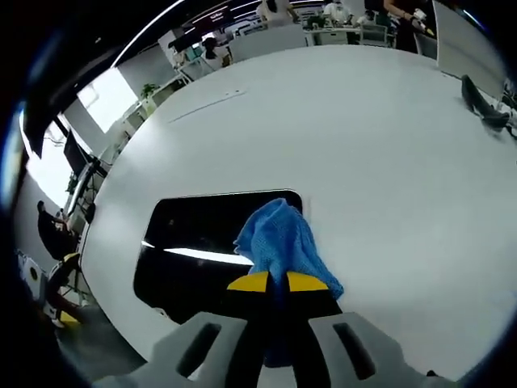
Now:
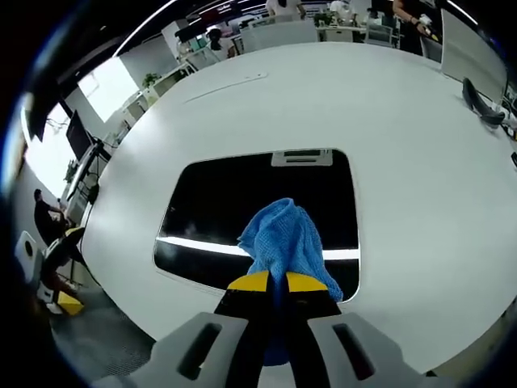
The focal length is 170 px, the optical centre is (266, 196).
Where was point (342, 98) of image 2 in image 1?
[319, 114]
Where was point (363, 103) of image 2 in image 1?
[342, 118]
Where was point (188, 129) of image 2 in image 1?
[167, 156]
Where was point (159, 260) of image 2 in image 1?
[139, 289]
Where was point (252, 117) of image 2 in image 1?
[221, 145]
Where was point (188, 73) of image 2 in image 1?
[185, 83]
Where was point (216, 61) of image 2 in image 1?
[210, 71]
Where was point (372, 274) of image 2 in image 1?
hidden
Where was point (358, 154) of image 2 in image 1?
[322, 191]
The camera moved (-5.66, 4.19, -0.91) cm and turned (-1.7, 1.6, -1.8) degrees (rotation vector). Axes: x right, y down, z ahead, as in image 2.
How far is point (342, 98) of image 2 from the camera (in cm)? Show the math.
Same point in image 1: (319, 114)
Lens distortion: too large to triangulate
Depth by eye ≈ 25.2 cm
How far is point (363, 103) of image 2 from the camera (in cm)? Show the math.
Same point in image 1: (342, 118)
Lens distortion: too large to triangulate
Depth by eye ≈ 23.3 cm
